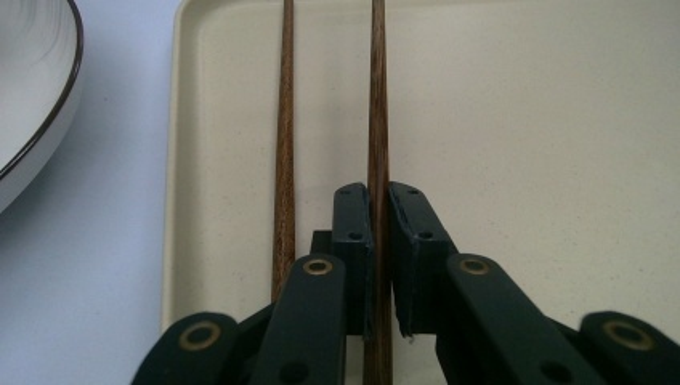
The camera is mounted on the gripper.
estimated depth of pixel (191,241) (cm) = 11.1
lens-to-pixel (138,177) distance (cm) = 12.7
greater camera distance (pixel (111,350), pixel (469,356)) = pixel (111,350)
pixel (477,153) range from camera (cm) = 14.1
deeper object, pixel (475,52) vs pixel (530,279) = pixel (475,52)
